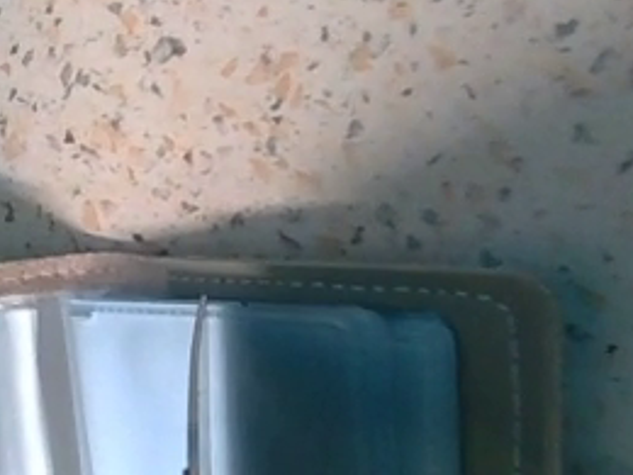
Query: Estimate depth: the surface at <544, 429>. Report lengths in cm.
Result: 11.5 cm
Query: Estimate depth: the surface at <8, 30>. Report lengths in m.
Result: 0.158 m
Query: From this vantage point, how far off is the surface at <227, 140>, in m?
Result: 0.139 m
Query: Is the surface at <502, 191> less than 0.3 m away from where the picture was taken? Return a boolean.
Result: True
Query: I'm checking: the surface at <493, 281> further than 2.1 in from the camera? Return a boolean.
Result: True
